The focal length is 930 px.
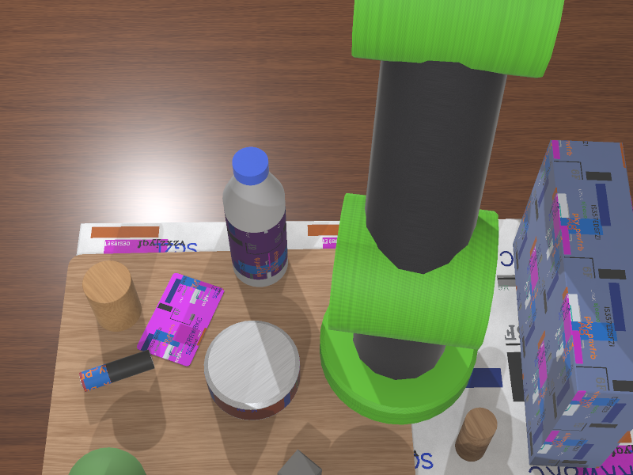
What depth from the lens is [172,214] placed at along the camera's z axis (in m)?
1.835

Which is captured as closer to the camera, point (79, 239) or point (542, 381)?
point (542, 381)

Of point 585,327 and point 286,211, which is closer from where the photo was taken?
point 585,327

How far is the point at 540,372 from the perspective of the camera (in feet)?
2.548

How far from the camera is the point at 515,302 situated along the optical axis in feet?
2.918

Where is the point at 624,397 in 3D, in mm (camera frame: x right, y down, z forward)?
(222, 115, 666)

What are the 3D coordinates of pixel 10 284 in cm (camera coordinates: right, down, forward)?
(-57.9, 8.9, 175.4)

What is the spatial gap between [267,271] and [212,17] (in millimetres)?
1362

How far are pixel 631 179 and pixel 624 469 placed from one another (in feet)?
3.882

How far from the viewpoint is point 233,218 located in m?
0.800

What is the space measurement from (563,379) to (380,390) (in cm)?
16.9

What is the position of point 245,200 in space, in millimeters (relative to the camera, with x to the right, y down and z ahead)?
(-60, -31, 781)

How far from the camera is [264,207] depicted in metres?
0.788

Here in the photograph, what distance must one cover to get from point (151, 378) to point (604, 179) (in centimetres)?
43.4

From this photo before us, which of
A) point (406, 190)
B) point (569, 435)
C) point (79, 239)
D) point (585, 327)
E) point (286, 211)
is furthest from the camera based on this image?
point (286, 211)

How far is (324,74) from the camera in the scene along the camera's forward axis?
2.024 meters

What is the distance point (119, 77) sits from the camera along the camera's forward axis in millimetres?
2018

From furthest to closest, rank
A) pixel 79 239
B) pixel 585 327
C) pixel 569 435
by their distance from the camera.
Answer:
pixel 79 239 → pixel 569 435 → pixel 585 327

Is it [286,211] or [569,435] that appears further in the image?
[286,211]

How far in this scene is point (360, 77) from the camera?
6.627 feet

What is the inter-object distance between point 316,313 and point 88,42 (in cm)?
139.1

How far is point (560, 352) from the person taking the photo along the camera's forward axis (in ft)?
2.338

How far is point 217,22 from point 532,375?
1489 millimetres
